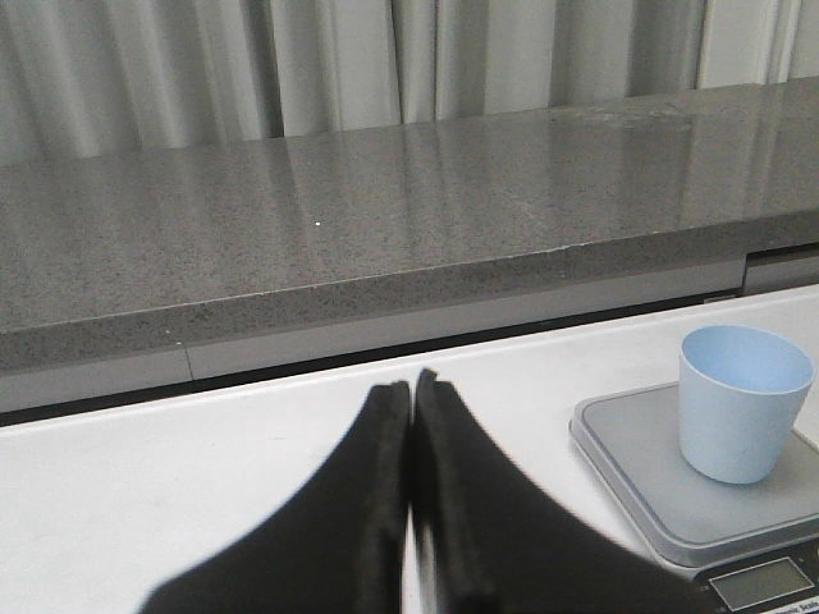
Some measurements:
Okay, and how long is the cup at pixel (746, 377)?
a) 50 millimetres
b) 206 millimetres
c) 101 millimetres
c) 101 millimetres
